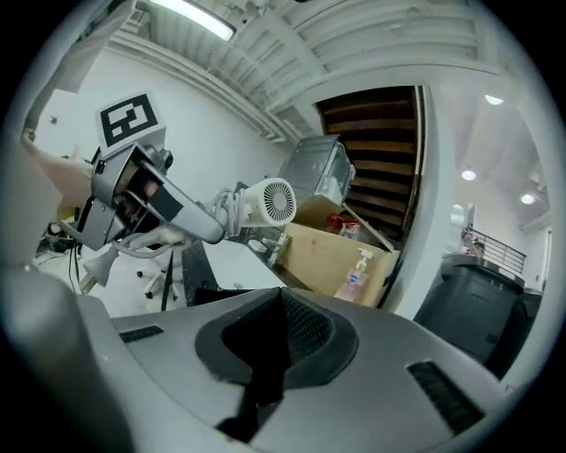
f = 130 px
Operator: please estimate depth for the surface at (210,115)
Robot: ~1.747 m.
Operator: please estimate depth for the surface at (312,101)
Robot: ~1.355 m.
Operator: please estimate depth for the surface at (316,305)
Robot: ~0.077 m.
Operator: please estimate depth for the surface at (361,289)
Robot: ~0.387 m.
